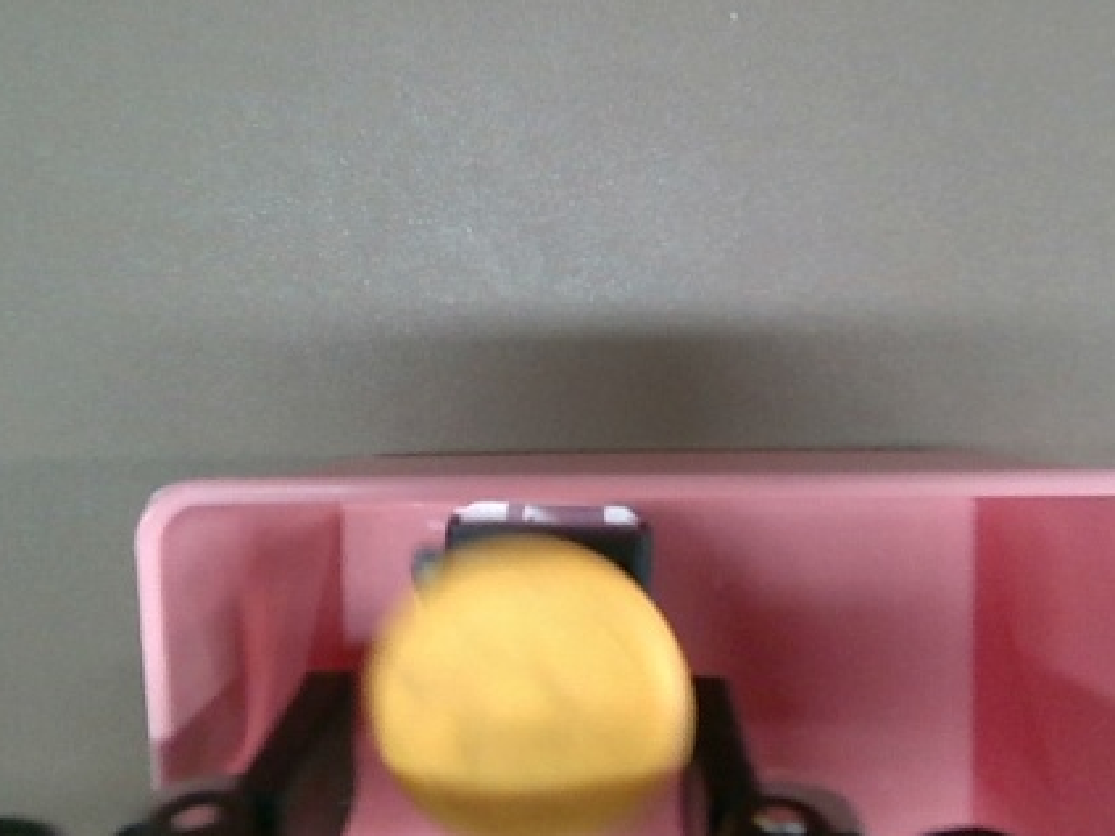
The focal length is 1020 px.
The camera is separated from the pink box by 174 mm.
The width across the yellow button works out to 41 mm.
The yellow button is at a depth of 128 mm.
